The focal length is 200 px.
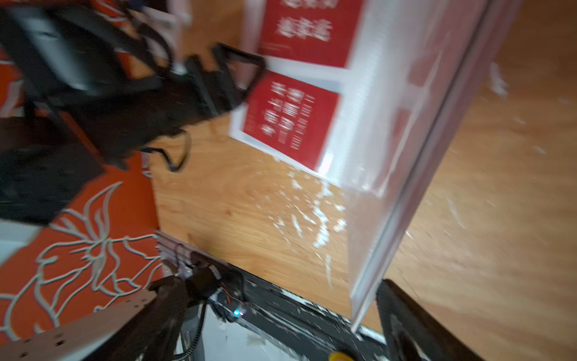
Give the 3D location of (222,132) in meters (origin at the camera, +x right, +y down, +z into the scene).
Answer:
(-0.109, -0.076, 0.365)

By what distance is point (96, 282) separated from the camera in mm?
551

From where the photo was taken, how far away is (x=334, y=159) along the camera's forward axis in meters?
0.26

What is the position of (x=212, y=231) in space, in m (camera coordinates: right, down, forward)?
(-0.156, 0.113, 0.448)

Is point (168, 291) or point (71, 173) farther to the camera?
point (71, 173)

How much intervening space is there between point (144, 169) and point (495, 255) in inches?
28.74

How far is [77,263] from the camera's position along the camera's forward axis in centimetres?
51.3

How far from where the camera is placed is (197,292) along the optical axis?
1.343 feet

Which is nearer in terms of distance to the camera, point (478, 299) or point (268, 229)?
point (478, 299)

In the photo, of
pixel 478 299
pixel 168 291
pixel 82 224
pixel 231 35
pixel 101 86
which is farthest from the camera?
pixel 82 224

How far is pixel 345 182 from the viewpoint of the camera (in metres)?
0.26

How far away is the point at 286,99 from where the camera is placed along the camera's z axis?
280mm

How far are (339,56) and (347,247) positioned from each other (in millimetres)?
226

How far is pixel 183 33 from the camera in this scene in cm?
36.8

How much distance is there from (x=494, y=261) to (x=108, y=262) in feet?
2.62

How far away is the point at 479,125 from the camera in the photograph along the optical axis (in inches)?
7.17

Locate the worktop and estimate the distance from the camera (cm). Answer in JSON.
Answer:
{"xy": [499, 187], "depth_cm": 18.3}

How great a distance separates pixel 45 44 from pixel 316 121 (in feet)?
0.79
